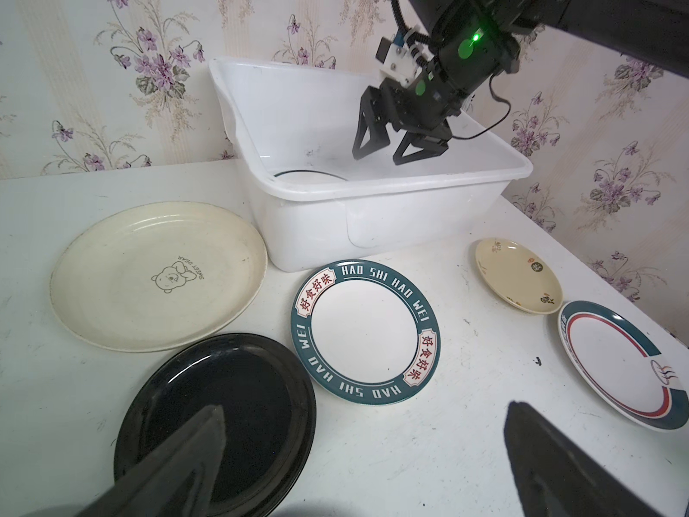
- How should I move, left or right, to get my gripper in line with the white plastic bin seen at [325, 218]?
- Left.
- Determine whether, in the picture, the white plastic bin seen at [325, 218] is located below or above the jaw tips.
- Above.
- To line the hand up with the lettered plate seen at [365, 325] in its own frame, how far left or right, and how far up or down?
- Right by 0.2 centimeters, then down by 14.5 centimeters.
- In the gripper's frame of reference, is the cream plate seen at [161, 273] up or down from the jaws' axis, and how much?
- Down by 8.0 centimeters.
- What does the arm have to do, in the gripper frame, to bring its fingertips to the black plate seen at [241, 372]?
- Left by 11.8 centimeters, then down by 13.3 centimeters, then forward by 14.4 centimeters.
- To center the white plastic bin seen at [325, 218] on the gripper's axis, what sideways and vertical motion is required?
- Left by 4.2 centimeters, then down by 2.1 centimeters.
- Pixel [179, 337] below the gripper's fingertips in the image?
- No.
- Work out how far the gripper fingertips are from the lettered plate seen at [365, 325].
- 26.4 centimeters.
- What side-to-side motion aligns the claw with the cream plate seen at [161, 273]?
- Left by 23.2 centimeters.
